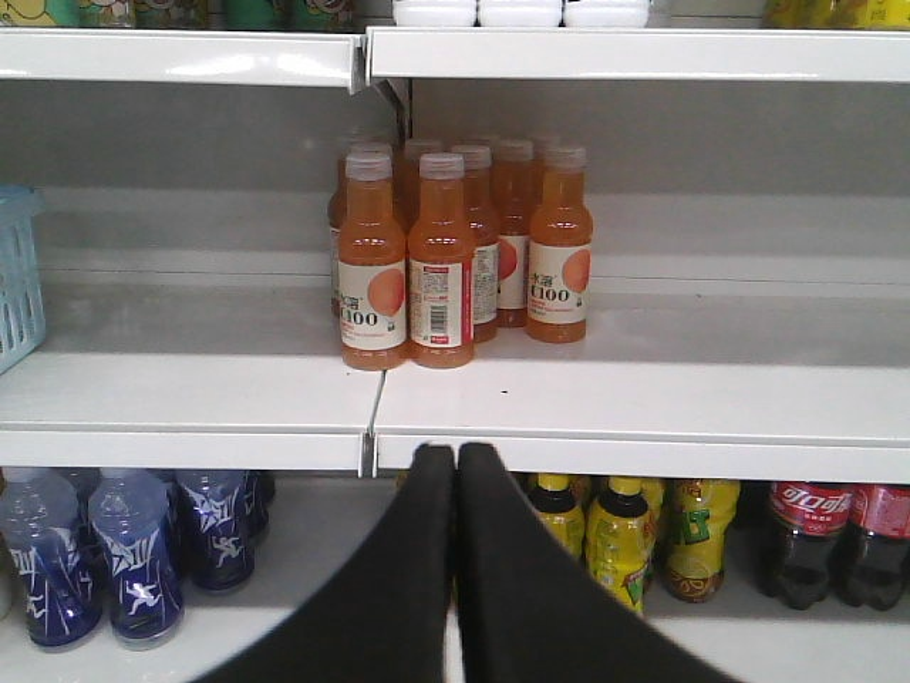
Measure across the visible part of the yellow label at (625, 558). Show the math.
True span ≈ 5.9 cm
Edge pixels: (586, 552), (647, 562)
Span in the image = √((647 − 586)² + (562 − 552)²) = 62 px
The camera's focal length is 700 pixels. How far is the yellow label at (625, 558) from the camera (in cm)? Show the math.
Distance from the camera = focal length × true span / span in the image = 700 × 5.9 / 62 = 66.6 cm
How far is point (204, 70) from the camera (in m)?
0.46
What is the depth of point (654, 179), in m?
0.84
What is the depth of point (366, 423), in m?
0.58
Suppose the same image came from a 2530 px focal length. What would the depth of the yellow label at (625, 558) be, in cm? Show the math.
Distance from the camera = focal length × true span / span in the image = 2530 × 5.9 / 62 = 240.8 cm
